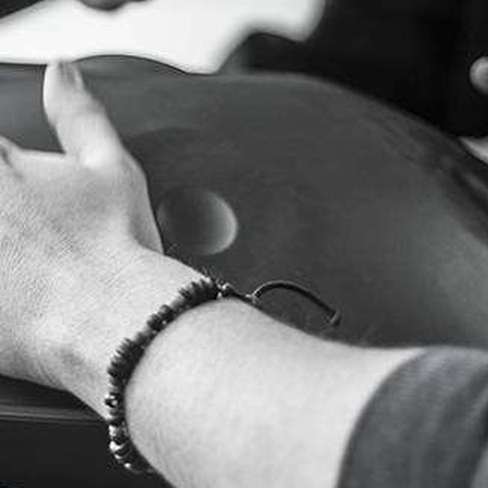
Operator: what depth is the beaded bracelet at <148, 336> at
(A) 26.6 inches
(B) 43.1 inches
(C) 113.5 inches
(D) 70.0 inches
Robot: A
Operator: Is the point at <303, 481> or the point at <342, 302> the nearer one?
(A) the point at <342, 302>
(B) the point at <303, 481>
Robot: B
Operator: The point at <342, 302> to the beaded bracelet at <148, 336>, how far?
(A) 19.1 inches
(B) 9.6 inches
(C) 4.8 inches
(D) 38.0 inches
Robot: C
